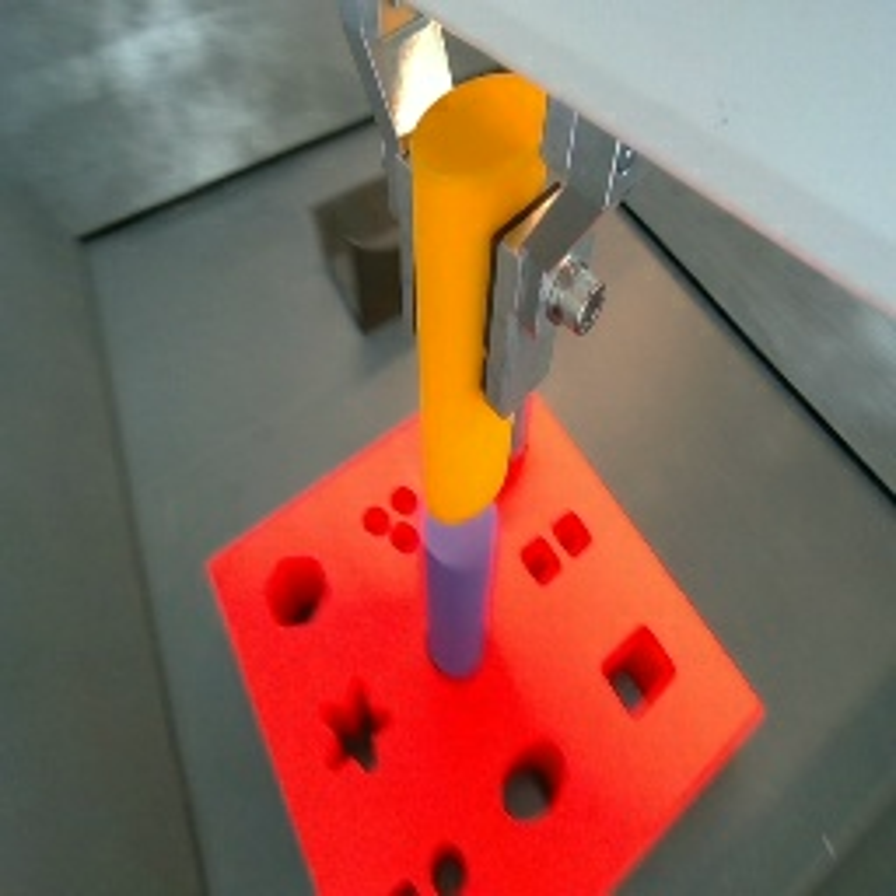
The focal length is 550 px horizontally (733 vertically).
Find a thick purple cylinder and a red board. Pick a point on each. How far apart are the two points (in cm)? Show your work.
Thick purple cylinder: pixel (460, 558), depth ~ 22.0 cm
Red board: pixel (603, 694), depth ~ 29.5 cm
Offset across the image ~ 10.5 cm
Depth offset = 29.5 - 22.0 = 7.5 cm
Total distance = sqrt(offset across the image**2 + depth offset**2) = sqrt(10.5**2 + 7.5**2) = 12.9 cm
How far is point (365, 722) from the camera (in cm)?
32.0
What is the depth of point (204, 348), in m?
0.48
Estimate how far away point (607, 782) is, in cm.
27.6
